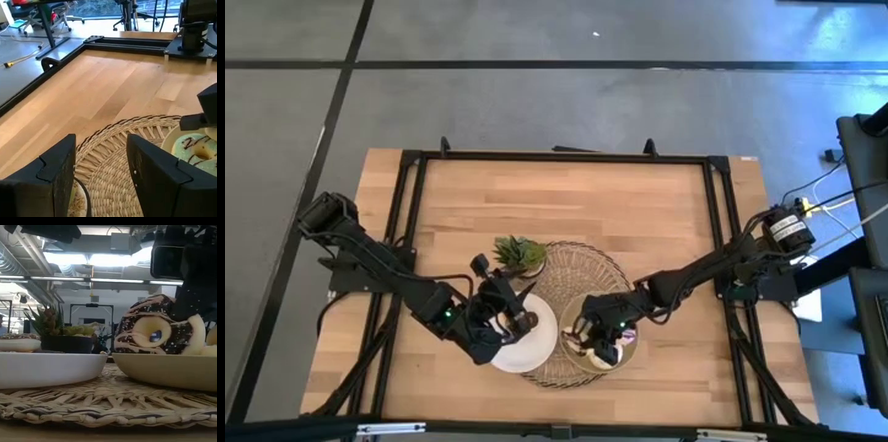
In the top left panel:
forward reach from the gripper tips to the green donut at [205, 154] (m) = 0.15
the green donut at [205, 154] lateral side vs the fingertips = right
